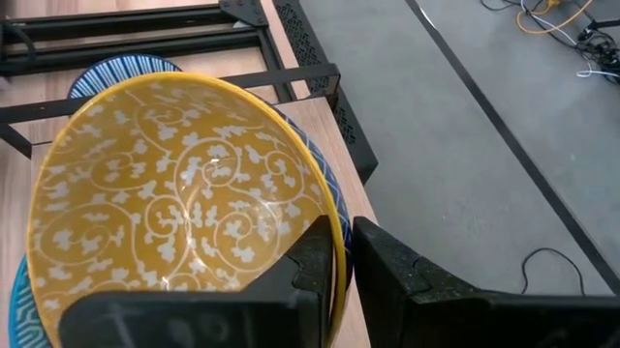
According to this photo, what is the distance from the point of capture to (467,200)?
1.437 metres

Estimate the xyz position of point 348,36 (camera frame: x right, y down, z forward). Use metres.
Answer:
(0.193, -0.819, 1.815)

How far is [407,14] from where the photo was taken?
1993mm

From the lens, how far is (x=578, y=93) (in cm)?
191.7

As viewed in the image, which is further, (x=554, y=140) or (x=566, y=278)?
(x=554, y=140)

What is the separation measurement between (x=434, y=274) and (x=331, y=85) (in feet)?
0.624

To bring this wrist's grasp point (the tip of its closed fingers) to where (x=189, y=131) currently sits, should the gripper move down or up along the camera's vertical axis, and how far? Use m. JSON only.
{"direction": "up", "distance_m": 0.038}

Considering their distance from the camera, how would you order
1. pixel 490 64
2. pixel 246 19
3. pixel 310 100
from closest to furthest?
pixel 310 100, pixel 246 19, pixel 490 64

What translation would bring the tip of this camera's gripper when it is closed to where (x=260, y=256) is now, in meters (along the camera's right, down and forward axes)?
(-0.035, 0.018, 0.031)

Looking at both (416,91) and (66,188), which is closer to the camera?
(66,188)

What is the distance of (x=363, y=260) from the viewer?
0.286 feet

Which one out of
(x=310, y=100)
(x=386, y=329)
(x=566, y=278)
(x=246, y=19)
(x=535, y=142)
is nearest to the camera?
(x=386, y=329)

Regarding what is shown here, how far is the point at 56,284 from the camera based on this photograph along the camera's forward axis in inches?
4.77

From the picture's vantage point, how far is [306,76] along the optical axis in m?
0.213

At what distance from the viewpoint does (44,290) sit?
11.8 cm

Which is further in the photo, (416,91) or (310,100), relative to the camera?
(416,91)

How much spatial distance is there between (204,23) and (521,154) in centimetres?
170.7

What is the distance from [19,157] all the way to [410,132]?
148.0 centimetres

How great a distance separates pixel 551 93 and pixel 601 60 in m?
0.588

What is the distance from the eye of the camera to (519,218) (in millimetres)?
1439

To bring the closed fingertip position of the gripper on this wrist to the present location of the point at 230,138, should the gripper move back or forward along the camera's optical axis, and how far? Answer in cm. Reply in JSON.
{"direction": "forward", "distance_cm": 2.7}

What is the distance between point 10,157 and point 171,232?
0.327m

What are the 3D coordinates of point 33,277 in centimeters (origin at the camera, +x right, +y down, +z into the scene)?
(-10.6, 3.8, 11.6)

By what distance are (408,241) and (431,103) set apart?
31.47 inches

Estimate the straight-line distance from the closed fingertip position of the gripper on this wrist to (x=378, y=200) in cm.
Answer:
128.8

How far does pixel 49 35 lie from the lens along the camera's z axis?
404 millimetres

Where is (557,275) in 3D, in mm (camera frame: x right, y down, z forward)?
(1046, 432, 1333)
